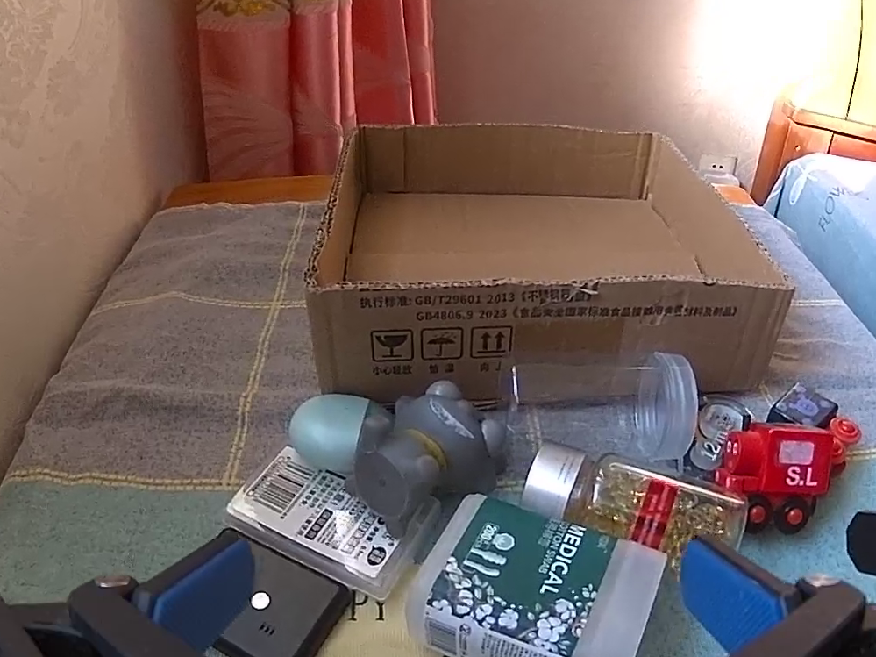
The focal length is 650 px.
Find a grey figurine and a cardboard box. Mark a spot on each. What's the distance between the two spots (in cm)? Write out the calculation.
Grey figurine: pixel (434, 443), depth ~ 27.5 cm
Cardboard box: pixel (464, 245), depth ~ 45.6 cm
Difference in the image plane ~ 12.3 cm
Depth difference = 45.6 - 27.5 = 18.1 cm
Straight-line distance = sqrt(difference in the image plane**2 + depth difference**2) = sqrt(12.3**2 + 18.1**2) = 21.9 cm
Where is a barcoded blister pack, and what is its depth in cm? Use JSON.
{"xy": [302, 510], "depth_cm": 28.2}
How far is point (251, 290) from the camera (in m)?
0.421
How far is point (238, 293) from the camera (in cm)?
41.7
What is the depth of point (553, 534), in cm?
24.0
